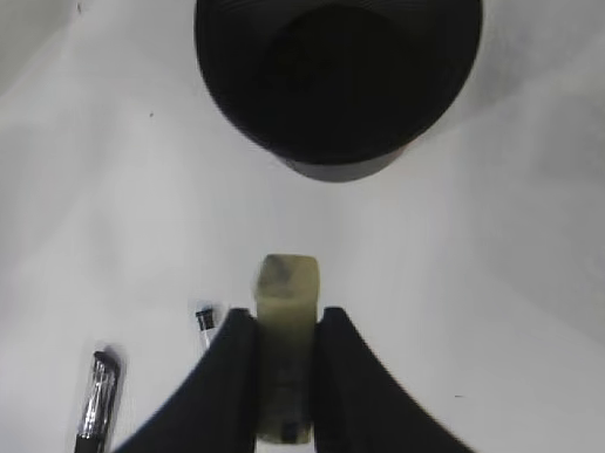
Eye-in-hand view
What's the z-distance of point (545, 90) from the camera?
About 258 mm from the camera.
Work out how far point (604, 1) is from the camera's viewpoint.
The camera is 255 mm from point (604, 1).
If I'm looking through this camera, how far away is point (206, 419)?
Looks like 78 mm.
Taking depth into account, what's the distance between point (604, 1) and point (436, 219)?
About 120 mm apart.
